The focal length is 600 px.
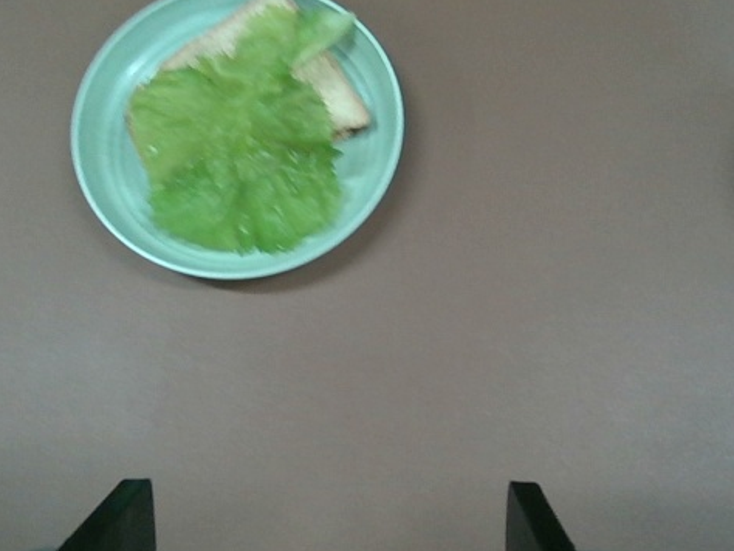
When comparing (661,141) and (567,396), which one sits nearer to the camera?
(567,396)

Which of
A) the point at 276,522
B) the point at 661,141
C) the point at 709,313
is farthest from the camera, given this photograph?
the point at 661,141

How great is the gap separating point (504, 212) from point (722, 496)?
202mm

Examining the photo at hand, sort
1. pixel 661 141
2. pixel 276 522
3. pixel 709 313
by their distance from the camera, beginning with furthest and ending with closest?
pixel 661 141
pixel 709 313
pixel 276 522

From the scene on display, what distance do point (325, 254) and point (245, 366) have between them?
0.267ft

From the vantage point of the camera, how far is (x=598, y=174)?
14.81 inches

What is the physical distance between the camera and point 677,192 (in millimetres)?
373

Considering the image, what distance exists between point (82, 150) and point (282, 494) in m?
0.233

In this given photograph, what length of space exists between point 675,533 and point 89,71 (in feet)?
1.426

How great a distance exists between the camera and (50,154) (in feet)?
1.258

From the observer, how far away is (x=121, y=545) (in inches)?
5.12

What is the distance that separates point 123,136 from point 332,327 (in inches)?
6.94

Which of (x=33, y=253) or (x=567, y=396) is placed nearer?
(x=567, y=396)

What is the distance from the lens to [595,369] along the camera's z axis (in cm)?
34.7

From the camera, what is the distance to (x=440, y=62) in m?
0.396

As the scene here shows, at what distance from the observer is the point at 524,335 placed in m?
0.352

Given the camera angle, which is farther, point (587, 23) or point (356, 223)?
point (587, 23)

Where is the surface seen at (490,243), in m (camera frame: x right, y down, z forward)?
(0.075, -0.019, 0.366)

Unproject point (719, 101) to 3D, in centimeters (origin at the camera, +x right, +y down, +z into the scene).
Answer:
(22.8, -11.3, 38.8)

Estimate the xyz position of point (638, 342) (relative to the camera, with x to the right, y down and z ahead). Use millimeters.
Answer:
(160, 40, 351)

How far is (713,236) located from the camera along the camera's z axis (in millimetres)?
366

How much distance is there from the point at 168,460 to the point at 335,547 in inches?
4.16

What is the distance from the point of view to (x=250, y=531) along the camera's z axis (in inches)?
12.87
